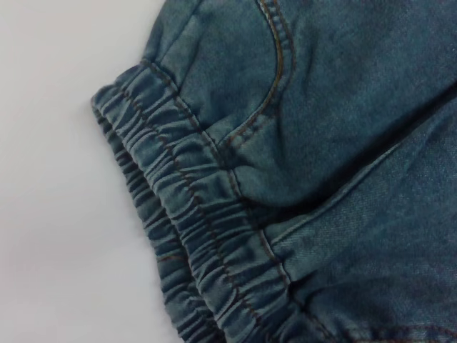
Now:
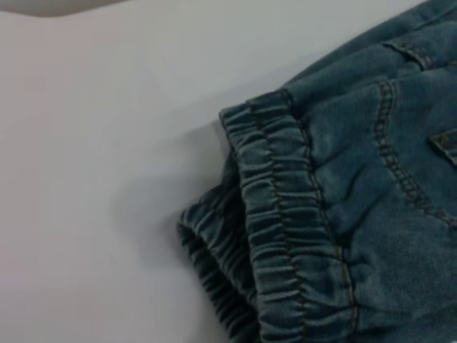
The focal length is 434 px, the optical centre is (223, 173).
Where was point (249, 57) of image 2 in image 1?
out of view
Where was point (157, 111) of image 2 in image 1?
out of view
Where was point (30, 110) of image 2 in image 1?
out of view
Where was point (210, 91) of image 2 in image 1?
out of view
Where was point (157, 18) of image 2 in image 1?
out of view
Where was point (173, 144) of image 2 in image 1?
out of view
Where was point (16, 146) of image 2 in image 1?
out of view
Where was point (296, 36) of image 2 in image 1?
out of view
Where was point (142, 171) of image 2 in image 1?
out of view
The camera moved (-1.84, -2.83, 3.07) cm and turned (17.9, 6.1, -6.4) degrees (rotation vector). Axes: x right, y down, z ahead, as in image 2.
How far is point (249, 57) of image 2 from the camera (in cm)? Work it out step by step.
Same point in image 1: out of view, so can't triangulate
Depth ≈ 28.1 cm
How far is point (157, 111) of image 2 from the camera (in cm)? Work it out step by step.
Same point in image 1: out of view, so can't triangulate
Depth ≈ 25.7 cm
